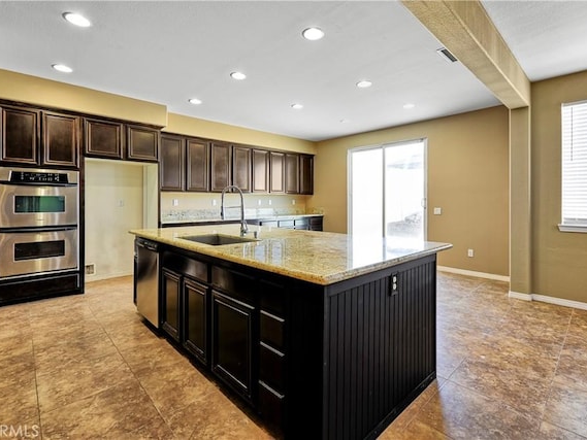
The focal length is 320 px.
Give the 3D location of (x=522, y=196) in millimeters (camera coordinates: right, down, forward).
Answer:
(2774, -288, 3749)

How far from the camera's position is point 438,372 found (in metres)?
2.23

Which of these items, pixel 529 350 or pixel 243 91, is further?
pixel 243 91

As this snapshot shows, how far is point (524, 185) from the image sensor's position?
3.73 metres

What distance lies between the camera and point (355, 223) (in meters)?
6.86

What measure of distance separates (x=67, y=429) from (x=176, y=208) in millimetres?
4331

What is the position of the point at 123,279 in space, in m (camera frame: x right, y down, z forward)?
(-2.62, 0.92, 5.00)

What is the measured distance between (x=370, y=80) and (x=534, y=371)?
323 cm

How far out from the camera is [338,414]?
144 centimetres

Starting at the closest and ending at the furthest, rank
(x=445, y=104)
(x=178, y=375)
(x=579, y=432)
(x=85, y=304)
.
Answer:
(x=579, y=432), (x=178, y=375), (x=85, y=304), (x=445, y=104)

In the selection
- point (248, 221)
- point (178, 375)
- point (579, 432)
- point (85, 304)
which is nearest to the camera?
point (579, 432)

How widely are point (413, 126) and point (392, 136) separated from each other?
0.43m

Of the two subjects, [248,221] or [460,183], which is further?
[248,221]

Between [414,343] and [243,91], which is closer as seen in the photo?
[414,343]

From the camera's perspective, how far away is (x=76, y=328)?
310 cm

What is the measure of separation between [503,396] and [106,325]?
11.0 feet

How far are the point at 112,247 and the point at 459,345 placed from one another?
497 centimetres

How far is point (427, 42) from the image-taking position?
283 cm

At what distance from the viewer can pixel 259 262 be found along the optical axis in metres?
1.62

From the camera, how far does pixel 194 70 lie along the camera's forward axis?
11.7 feet

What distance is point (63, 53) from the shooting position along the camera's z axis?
10.4 ft

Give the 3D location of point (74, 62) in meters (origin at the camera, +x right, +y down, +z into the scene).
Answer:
(-2.27, -1.64, 3.39)

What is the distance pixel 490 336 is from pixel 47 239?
16.2ft
